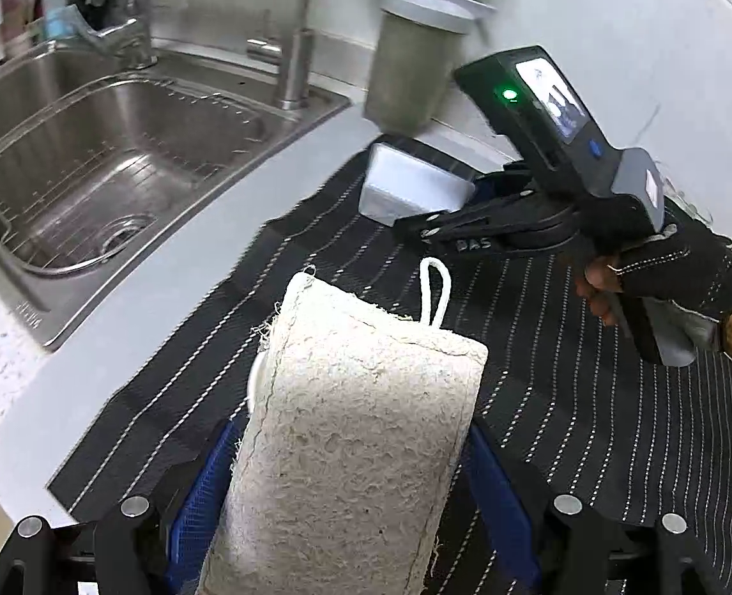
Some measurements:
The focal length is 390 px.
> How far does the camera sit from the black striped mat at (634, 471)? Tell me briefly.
Around 0.221 m.
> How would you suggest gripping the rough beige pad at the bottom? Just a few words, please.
Squeeze gently by both sides
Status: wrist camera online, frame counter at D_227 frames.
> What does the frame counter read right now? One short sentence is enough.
The frame counter reads D_227 frames.
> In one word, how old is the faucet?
Unknown
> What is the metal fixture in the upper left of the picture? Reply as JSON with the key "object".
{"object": "sink"}
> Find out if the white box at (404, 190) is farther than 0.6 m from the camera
nope
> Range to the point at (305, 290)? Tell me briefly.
Somewhere near 0.107 m.
